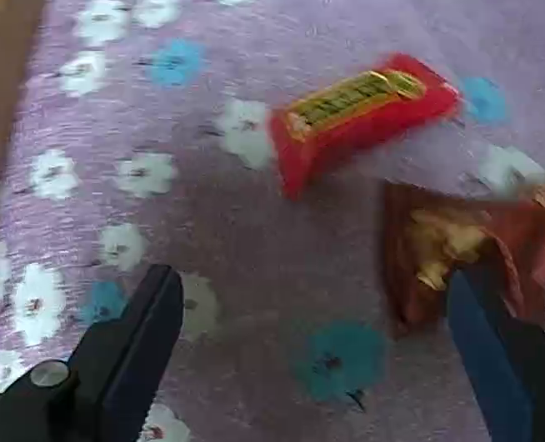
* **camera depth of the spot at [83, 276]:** 0.17 m
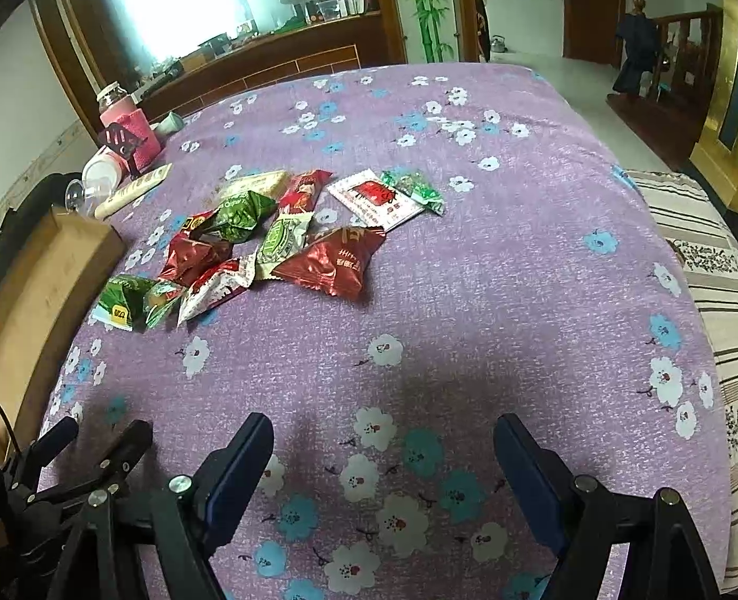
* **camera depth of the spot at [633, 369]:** 0.12 m
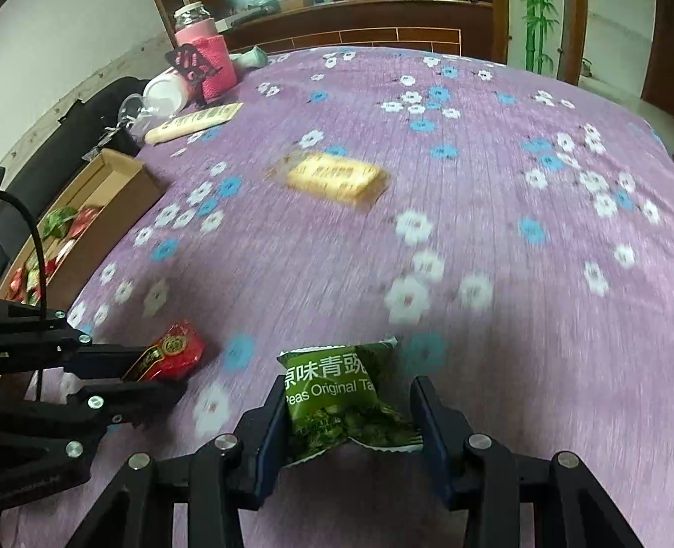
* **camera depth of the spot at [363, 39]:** 0.81 m
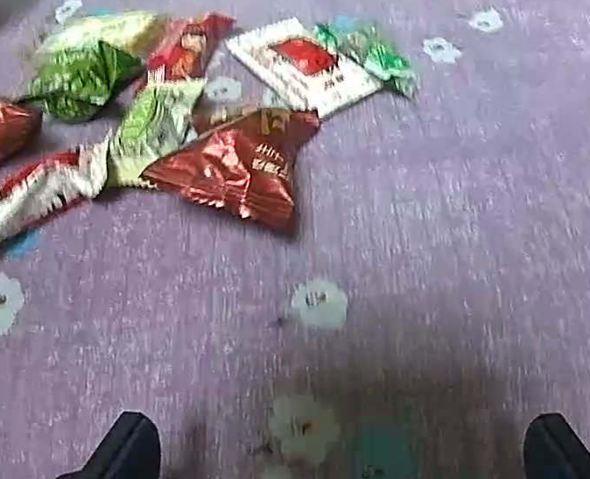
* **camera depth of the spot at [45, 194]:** 0.19 m
